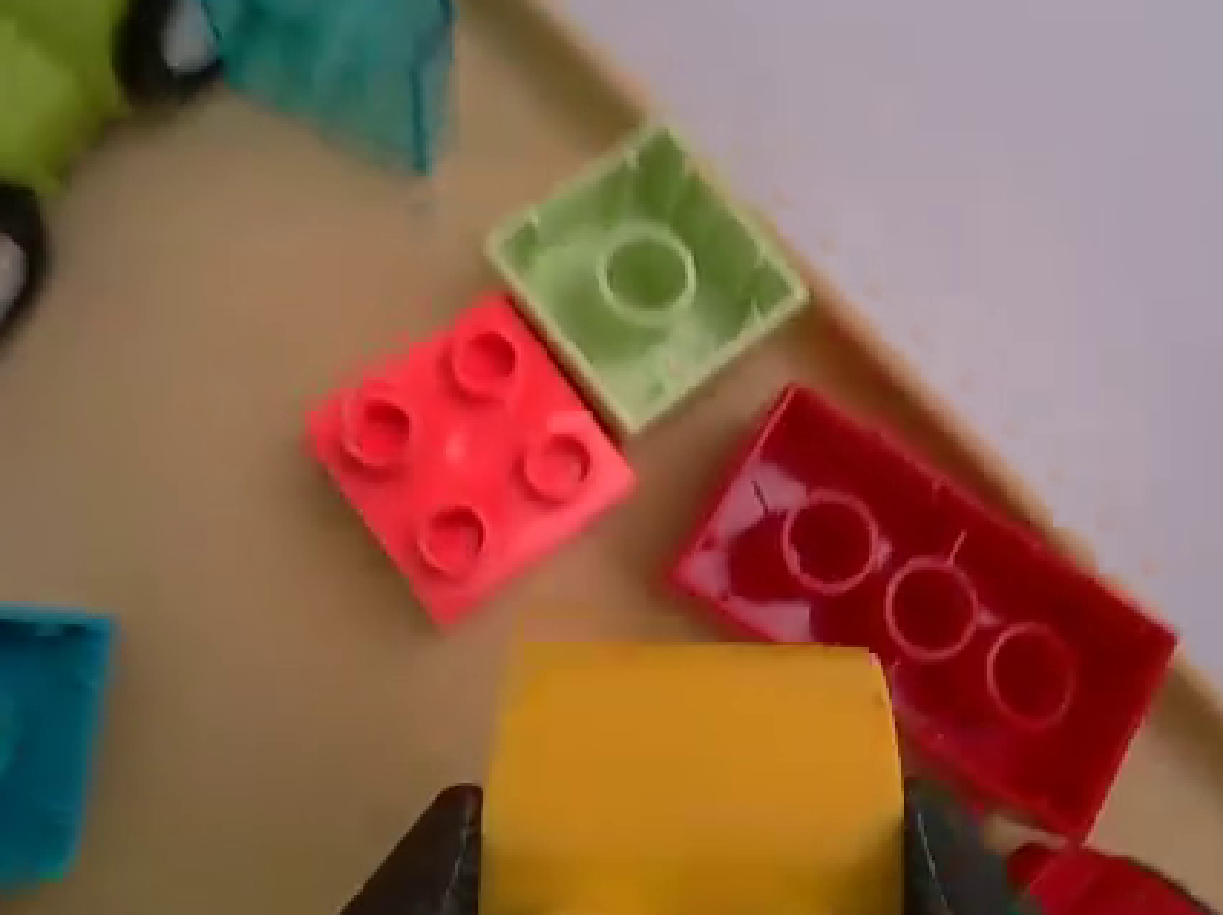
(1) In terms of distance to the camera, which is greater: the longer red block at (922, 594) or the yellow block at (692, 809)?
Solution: The longer red block.
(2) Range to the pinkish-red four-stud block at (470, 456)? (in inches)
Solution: 6 inches.
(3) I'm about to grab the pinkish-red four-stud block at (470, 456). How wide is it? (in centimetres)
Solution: 3 centimetres.
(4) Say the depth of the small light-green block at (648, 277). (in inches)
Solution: 6 inches.
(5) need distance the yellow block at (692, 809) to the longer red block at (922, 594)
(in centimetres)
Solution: 8 centimetres.
